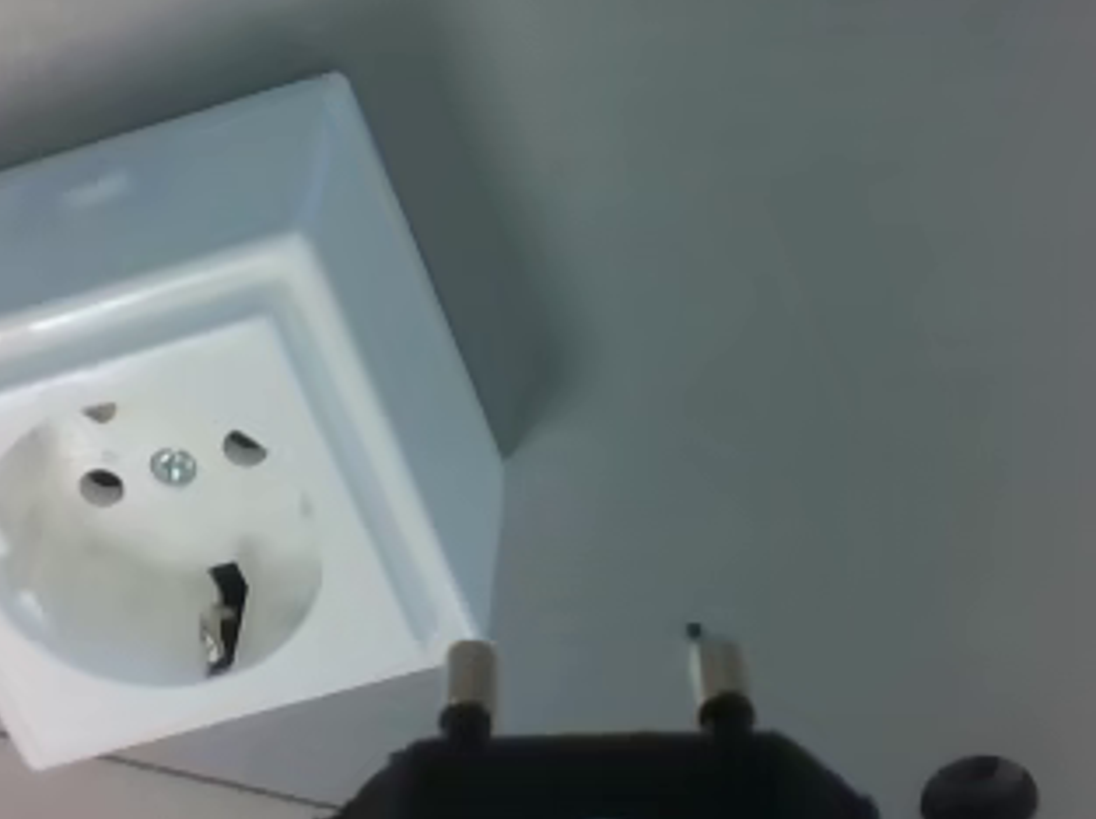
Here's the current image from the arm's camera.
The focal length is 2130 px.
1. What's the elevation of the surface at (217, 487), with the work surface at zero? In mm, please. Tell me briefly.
Its height is 33mm.
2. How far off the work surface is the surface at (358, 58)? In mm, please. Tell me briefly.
It's 0mm up.
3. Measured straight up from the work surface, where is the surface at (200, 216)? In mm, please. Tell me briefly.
Its height is 32mm.
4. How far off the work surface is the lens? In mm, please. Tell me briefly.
The camera is at 253mm.
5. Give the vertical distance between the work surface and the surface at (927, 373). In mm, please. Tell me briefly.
It's 0mm up.
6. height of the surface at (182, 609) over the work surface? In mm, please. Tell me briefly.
It's 38mm up.
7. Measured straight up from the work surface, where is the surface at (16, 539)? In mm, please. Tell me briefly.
Its height is 45mm.
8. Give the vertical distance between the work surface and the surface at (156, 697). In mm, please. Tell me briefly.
It's 49mm up.
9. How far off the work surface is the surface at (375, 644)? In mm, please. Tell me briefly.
It's 50mm up.
